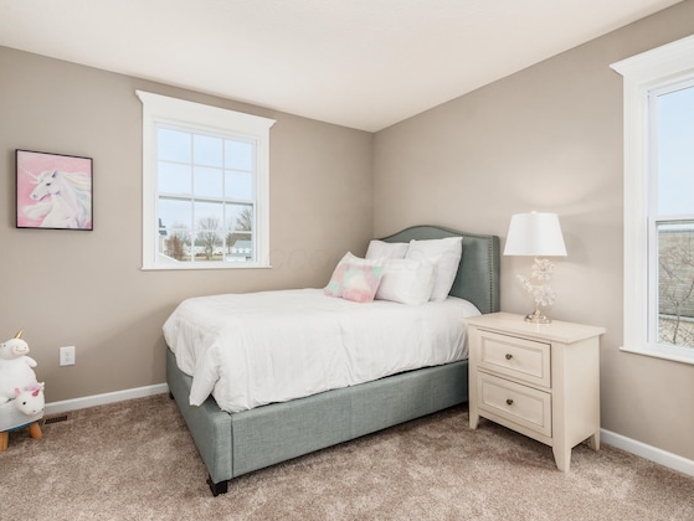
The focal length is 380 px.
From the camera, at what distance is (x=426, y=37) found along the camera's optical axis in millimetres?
2365

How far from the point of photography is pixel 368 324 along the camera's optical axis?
2.25 meters

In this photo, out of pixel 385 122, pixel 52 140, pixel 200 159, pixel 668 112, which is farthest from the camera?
pixel 385 122

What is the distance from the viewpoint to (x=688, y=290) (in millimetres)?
2076

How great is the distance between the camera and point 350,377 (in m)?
2.14

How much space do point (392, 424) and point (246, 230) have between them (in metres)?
2.14

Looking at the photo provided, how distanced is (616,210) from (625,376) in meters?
0.96

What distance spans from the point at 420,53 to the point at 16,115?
272 cm

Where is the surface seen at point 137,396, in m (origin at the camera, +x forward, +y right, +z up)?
(2.94, -1.62, -1.05)

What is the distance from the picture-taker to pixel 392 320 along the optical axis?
7.73 ft

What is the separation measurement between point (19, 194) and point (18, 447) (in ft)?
5.14

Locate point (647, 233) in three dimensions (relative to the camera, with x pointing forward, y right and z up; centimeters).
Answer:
(216, 169, 15)

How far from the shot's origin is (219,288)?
3295 millimetres

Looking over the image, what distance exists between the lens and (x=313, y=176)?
382 cm

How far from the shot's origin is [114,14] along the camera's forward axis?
2.13 meters

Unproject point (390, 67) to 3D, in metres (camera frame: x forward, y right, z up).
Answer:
(2.75, 0.31, 1.39)

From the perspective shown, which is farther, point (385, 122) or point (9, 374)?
point (385, 122)

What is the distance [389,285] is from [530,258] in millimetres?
1022

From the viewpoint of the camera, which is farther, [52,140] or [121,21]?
[52,140]

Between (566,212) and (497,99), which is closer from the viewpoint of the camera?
(566,212)

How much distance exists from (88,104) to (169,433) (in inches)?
92.6

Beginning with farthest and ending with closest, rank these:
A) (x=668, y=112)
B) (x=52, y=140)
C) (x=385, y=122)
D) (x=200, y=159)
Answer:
(x=385, y=122)
(x=200, y=159)
(x=52, y=140)
(x=668, y=112)

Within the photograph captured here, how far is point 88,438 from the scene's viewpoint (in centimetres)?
228
